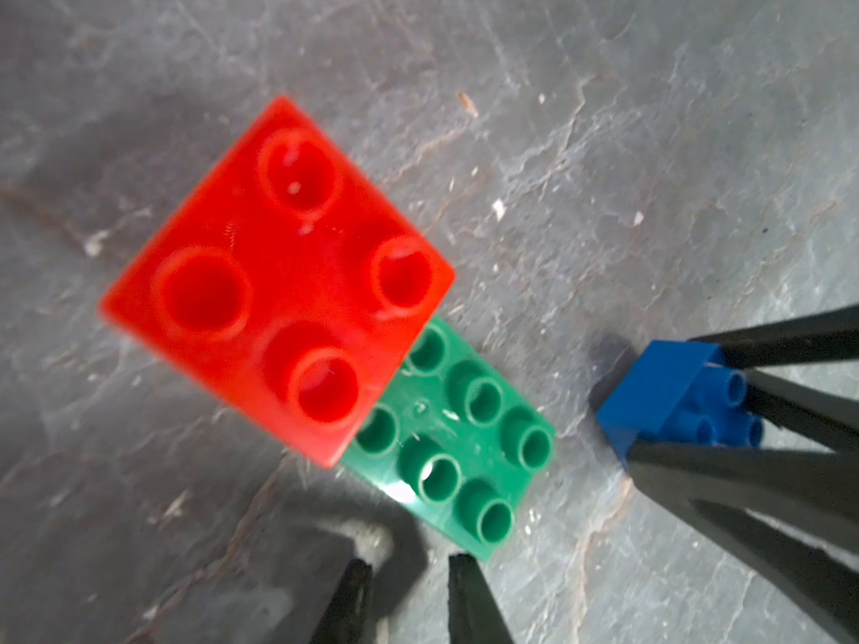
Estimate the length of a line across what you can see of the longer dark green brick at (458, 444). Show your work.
Real size ≈ 3.0 cm
Edges: (412, 511), (504, 379)
Size in the image = √((504 − 412)² + (511 − 379)²) = 161 px
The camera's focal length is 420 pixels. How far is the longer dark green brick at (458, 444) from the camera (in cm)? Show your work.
Distance = focal length × real size ÷ size in the image = 420 × 3.0 ÷ 161 = 7.8 cm
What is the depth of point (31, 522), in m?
0.072
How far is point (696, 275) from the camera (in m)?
0.145
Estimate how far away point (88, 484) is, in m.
0.075
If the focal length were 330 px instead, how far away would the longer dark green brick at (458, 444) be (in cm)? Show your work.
Distance = focal length × real size ÷ size in the image = 330 × 3.0 ÷ 161 = 6.1 cm
